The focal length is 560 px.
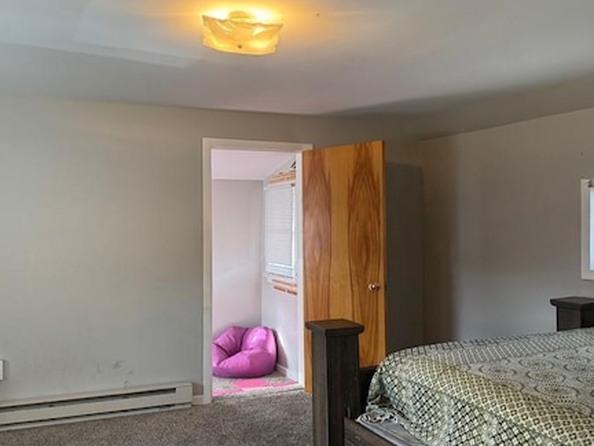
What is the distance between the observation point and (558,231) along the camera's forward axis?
3.71 m

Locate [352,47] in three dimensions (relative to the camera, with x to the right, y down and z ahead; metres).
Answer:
(0.25, -0.79, 2.52)

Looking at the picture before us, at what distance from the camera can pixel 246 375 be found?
5124mm

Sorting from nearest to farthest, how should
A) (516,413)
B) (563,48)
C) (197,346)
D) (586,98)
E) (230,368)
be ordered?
(516,413)
(563,48)
(586,98)
(197,346)
(230,368)

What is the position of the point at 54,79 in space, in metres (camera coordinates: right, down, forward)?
(-1.34, -0.80, 3.08)

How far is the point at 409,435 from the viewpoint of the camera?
218cm

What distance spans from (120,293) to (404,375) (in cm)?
222

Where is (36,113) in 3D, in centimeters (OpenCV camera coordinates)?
(-167, -70, 357)

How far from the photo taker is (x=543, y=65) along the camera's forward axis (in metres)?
2.87

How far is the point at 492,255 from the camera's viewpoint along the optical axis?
4224 millimetres

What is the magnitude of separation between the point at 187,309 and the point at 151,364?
1.43 ft

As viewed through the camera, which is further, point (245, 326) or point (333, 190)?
point (245, 326)

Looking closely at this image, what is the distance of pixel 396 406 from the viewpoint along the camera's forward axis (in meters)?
2.32

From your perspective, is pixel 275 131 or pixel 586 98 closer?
pixel 586 98

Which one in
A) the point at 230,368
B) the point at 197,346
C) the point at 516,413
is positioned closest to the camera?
the point at 516,413

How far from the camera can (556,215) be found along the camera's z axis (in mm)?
3718

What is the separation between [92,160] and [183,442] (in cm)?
187

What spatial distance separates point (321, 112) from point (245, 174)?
182 cm

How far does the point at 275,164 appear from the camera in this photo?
5.50 m

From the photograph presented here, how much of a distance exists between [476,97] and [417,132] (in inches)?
42.1

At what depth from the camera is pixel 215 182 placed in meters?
5.91

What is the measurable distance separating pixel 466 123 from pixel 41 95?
293 cm

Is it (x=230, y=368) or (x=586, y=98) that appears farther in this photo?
(x=230, y=368)
